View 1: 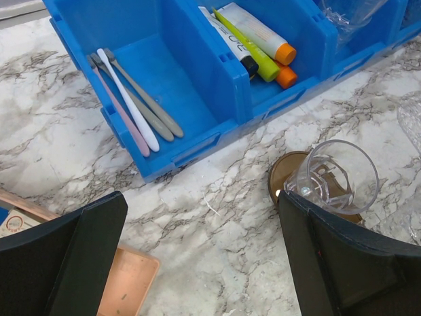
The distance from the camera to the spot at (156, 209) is 36.0 cm.
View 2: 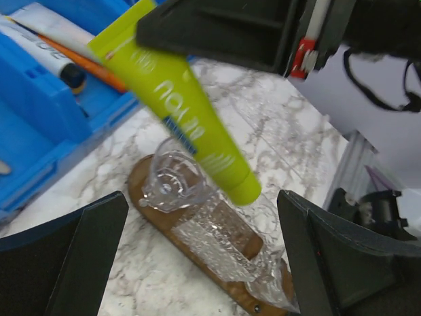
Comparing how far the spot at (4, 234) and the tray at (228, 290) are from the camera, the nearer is the spot at (4, 234).
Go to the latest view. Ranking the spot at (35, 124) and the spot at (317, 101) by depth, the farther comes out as the spot at (317, 101).
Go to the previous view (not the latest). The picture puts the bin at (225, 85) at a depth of 32.6 cm.
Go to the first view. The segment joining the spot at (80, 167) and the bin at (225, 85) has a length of 22.5 cm.
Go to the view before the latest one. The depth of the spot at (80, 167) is 36.6 cm.
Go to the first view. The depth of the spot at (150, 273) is 33.0 cm.
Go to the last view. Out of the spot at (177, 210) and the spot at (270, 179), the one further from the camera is the spot at (270, 179).
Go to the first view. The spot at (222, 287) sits 33.8 cm from the camera.
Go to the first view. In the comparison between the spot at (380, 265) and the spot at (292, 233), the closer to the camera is the spot at (380, 265).
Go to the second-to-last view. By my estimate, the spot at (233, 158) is 39.8 cm from the camera.
